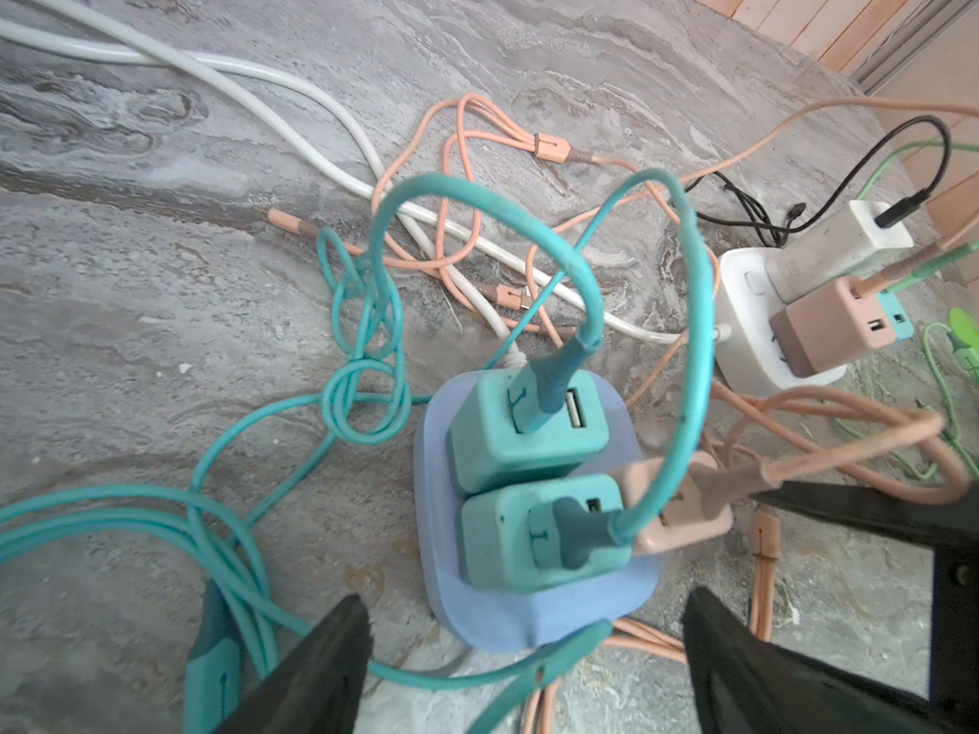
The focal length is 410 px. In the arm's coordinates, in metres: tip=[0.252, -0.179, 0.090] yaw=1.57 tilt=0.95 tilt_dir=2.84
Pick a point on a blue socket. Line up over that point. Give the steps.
Blue socket: pixel (502, 618)
Where the gripper would land: (461, 601)
Error right in the picture ≈ 0.014 m
Error up in the picture ≈ -0.006 m
Picture right, in the arm's axes = (cos(yaw), sin(yaw)) = (cos(1.57), sin(1.57)) = (0.001, 1.000)
Picture up, in the arm's axes = (-sin(yaw), cos(yaw)) = (-1.000, 0.001)
Move = error right · picture right + error up · picture up = 0.014 · (0.001, 1.000) + (-0.006) · (-1.000, 0.001) = (0.006, 0.014) m
New position = tip + move = (0.252, -0.179) + (0.006, 0.014) = (0.258, -0.165) m
Distance to move = √(0.006² + 0.014²) = 0.015 m
Lined up before the move (within 0.02 m)? 0.015 < 0.02, so yes
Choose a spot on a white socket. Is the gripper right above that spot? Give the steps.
White socket: pixel (741, 362)
Where the gripper would land: (461, 601)
Error right in the picture ≈ 0.172 m
Error up in the picture ≈ 0.118 m
Picture right, in the arm's axes = (cos(yaw), sin(yaw)) = (cos(1.57), sin(1.57)) = (0.001, 1.000)
Picture up, in the arm's axes = (-sin(yaw), cos(yaw)) = (-1.000, 0.001)
Move = error right · picture right + error up · picture up = 0.172 · (0.001, 1.000) + 0.118 · (-1.000, 0.001) = (-0.118, 0.172) m
New position = tip + move = (0.252, -0.179) + (-0.118, 0.172) = (0.134, -0.007) m
Distance to move = √((-0.118)² + 0.172²) = 0.209 m
Lined up (within 0.02 m)? 0.209 ≥ 0.02, so no
